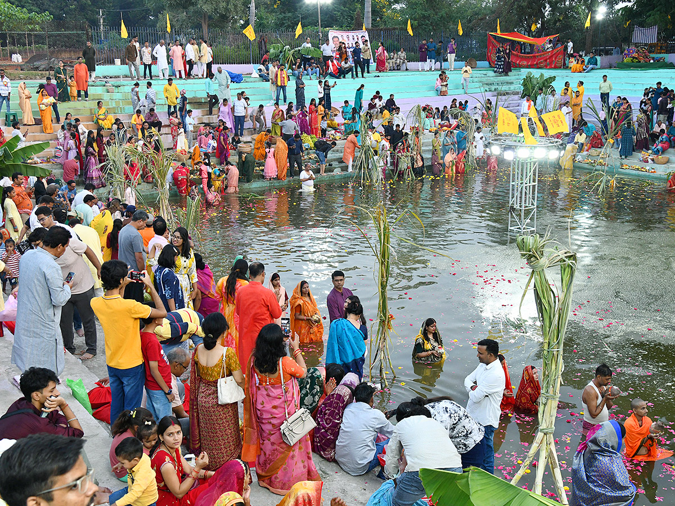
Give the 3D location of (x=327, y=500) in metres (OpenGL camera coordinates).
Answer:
(-0.07, -1.64, -4.23)

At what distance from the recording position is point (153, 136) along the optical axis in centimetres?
1410

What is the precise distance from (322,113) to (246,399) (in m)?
16.6

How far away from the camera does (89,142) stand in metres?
14.2

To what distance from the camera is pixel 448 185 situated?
16.2 m

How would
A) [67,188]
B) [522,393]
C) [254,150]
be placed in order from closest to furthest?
1. [522,393]
2. [67,188]
3. [254,150]

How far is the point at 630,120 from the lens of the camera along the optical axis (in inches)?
722

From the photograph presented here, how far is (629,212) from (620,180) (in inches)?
155

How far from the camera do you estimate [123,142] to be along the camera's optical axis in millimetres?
12500

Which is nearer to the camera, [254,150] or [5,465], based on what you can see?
[5,465]

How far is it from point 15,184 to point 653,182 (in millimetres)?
14621

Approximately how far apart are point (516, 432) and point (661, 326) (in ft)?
10.1

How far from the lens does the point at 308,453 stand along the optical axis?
4434 mm

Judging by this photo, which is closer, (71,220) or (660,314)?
(71,220)

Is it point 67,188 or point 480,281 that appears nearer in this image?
point 480,281

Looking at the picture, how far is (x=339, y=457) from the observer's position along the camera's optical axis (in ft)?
16.2

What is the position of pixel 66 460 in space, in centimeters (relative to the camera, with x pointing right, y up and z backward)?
(-90, -69, -213)

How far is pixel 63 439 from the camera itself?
2172 mm

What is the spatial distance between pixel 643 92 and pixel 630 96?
2519mm

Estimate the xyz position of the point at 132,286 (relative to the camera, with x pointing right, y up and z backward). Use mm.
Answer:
(-1959, -320, -6117)

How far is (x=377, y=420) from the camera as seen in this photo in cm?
488

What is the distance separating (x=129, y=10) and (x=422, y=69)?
18.6 m

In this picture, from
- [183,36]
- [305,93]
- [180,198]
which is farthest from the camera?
[183,36]
